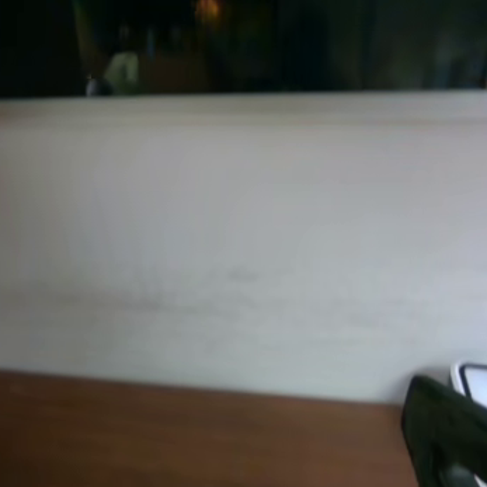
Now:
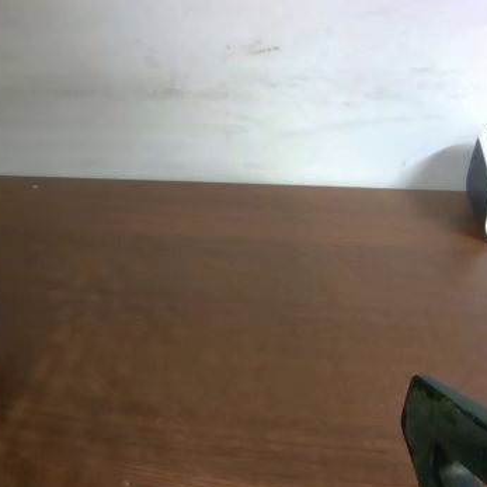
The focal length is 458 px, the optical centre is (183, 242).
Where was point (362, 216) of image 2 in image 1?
[345, 447]
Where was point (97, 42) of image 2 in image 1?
[86, 259]
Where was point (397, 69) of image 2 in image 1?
[370, 300]
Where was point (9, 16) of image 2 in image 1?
[3, 231]
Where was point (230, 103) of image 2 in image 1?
[213, 318]
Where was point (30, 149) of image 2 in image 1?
[14, 345]
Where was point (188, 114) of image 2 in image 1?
[173, 325]
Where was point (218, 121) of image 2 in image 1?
[201, 333]
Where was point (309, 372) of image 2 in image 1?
out of view
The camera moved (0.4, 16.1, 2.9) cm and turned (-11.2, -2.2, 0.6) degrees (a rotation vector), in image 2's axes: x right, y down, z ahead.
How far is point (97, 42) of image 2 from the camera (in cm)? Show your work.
Match in image 1: (86, 259)
Lens distortion: small
Corrected for the turn = (86, 259) rotated by (11.2, 2.2, -0.6) degrees = (103, 170)
Shift in y = 170 − 42 = 128 px
Pixels from centre = 170 − 242 = -72 px
Depth = (focal length × move down − pixels from centre × move ahead) / shift = (458 × 16.1 − (-72) × 2.9) / 128 = (7373.8 − (-208.8)) / 128 = 7582.6 / 128 = 59.2 cm
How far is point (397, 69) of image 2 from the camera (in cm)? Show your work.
Match in image 1: (370, 300)
Lens distortion: small
Corrected for the turn = (370, 300) rotated by (11.2, 2.2, -0.6) degrees = (390, 208)
Shift in y = 208 − 69 = 139 px
Pixels from centre = 208 − 242 = -34 px
Depth = (focal length × move down − pixels from centre × move ahead) / shift = (458 × 16.1 − (-34) × 2.9) / 139 = (7373.8 − (-98.6)) / 139 = 7472.4 / 139 = 53.8 cm
